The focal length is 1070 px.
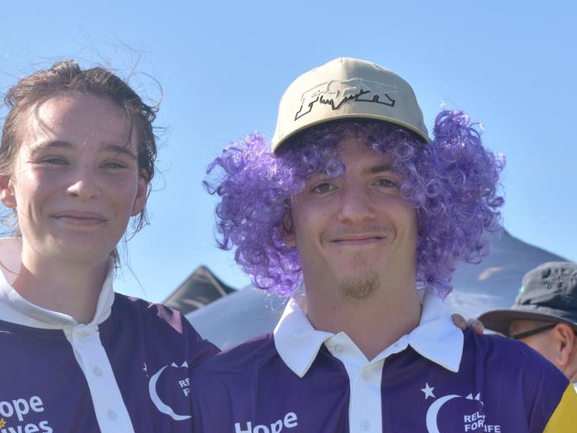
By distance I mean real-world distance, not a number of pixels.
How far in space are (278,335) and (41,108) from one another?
925mm

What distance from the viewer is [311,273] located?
9.44ft

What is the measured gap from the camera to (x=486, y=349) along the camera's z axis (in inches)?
109

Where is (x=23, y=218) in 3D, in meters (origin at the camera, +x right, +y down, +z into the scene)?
(-0.72, 0.00, 2.88)

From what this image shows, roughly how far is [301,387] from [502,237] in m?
5.89

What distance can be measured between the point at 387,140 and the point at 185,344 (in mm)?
805

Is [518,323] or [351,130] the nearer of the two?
[351,130]

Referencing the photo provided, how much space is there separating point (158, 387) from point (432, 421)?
0.73 metres

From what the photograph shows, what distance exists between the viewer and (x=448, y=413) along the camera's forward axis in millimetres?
2613

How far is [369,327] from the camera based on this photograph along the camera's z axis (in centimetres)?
283

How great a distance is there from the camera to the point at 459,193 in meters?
3.12

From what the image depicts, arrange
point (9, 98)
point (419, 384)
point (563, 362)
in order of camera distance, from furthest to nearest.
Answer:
point (563, 362) → point (9, 98) → point (419, 384)

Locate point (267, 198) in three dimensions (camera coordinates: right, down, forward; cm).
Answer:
(-6, -5, 315)

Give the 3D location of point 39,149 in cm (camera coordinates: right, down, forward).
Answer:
(-68, -18, 290)

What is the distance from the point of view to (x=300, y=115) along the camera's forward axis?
2.91 meters

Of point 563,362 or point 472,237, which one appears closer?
point 472,237

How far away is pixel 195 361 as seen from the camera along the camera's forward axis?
2975 mm

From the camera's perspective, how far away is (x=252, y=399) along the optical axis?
2699mm

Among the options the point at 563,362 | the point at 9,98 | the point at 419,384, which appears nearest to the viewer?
the point at 419,384

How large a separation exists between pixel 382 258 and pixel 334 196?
8.5 inches

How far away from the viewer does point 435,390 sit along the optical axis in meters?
2.66

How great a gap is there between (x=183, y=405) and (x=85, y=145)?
2.47 feet
